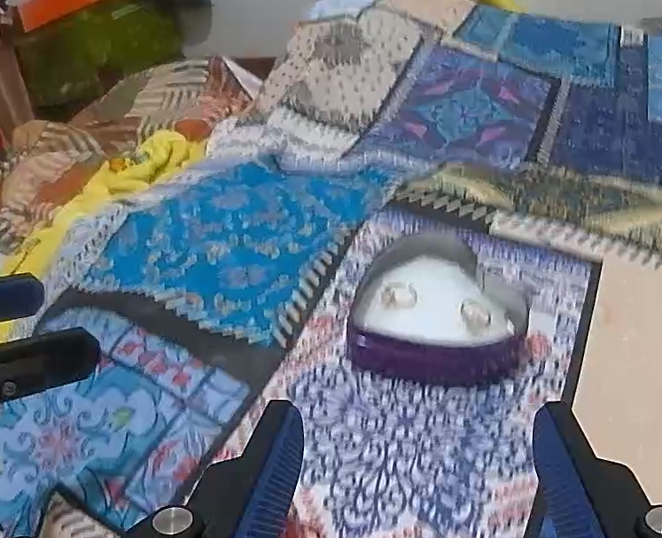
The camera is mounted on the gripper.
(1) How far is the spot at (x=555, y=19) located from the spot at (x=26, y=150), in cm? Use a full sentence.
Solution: The spot at (x=555, y=19) and the spot at (x=26, y=150) are 107.7cm apart.
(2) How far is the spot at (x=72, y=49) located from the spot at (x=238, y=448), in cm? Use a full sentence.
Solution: The spot at (x=72, y=49) and the spot at (x=238, y=448) are 165.5cm apart.
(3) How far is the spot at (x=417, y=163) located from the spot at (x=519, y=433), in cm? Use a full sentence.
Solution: The spot at (x=417, y=163) and the spot at (x=519, y=433) are 33.8cm apart.
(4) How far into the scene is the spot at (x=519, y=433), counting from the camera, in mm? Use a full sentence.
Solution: The estimated depth of the spot at (x=519, y=433) from the camera is 261mm.
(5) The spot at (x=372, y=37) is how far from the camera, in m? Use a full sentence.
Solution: The camera is separated from the spot at (x=372, y=37) by 0.731m.
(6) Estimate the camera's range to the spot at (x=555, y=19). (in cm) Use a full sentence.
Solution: The z-distance from the camera to the spot at (x=555, y=19) is 82.6cm.
